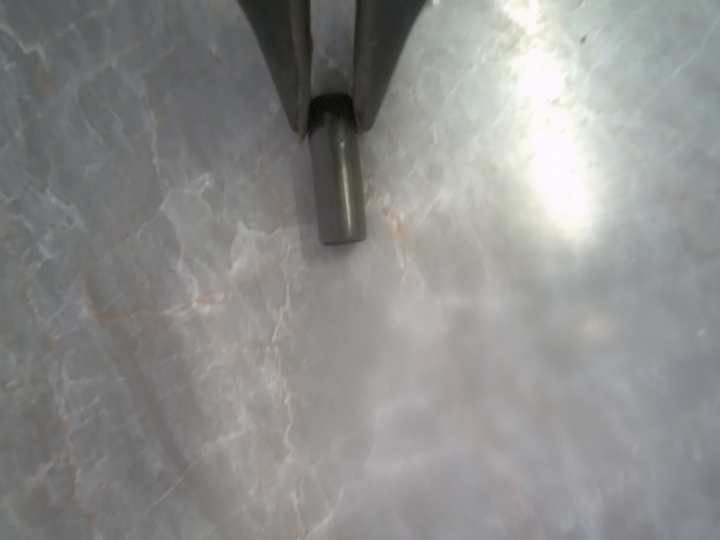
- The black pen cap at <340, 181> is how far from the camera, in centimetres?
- 9 cm
